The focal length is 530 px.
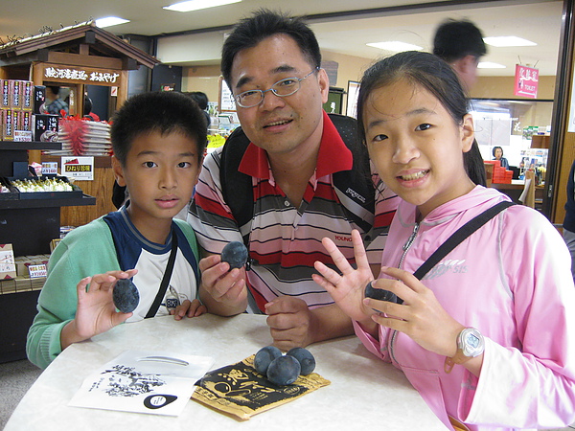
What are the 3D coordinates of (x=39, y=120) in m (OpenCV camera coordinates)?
(-1.51, -0.58, 3.23)

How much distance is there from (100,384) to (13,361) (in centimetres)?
260

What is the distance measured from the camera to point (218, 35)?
9922mm

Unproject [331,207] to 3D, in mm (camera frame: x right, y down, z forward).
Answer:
(144, -27, 1747)

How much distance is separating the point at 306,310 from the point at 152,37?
36.1 ft

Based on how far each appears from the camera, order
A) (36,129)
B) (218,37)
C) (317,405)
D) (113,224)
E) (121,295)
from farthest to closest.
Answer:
(218,37) → (36,129) → (113,224) → (121,295) → (317,405)

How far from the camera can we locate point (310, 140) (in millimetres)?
1772

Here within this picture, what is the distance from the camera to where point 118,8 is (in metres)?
8.61

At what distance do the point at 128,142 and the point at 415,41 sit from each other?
280 inches

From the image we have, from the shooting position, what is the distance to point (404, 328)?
1.01 meters

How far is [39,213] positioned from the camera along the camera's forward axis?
10.9 ft

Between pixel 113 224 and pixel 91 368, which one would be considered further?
pixel 113 224

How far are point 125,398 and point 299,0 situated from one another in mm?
6903

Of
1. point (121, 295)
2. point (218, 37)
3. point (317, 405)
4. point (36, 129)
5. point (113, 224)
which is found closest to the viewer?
point (317, 405)

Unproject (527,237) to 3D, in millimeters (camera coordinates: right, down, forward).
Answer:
(476, 43, 1046)

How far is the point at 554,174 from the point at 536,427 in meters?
4.86

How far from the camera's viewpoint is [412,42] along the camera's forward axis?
8094 millimetres

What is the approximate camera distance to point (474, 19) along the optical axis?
6.27 metres

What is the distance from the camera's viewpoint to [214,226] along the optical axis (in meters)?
1.77

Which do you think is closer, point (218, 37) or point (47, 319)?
point (47, 319)

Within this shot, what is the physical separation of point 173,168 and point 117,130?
0.26 metres

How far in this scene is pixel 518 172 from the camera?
6.12 m
